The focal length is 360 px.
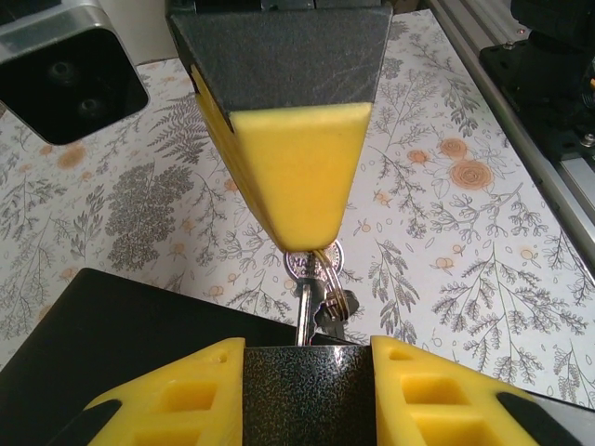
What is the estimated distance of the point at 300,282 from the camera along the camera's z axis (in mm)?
97

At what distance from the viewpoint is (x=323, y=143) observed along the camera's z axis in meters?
0.09

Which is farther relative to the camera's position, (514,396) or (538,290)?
(538,290)

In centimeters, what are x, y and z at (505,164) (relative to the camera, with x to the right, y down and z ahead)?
(20.4, -5.9, 35.8)

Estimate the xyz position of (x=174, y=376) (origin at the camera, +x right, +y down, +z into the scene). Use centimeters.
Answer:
(-2.5, 3.0, 7.1)

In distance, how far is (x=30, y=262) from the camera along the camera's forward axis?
38.7cm

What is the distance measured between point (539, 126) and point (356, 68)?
0.37 metres

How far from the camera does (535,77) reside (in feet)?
1.22

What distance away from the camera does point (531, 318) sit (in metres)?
0.27

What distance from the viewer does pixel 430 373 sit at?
70mm

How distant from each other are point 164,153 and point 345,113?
0.42m

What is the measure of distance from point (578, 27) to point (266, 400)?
389 millimetres

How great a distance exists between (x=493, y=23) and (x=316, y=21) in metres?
0.55

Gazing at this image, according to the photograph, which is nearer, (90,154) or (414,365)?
(414,365)

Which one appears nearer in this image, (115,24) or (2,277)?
(2,277)

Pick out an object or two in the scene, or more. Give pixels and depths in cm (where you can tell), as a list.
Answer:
- black box [102,334]
- key [303,295]
- table [466,269]: 30.2 cm

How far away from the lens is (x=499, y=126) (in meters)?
0.40

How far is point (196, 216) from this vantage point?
1.270 ft
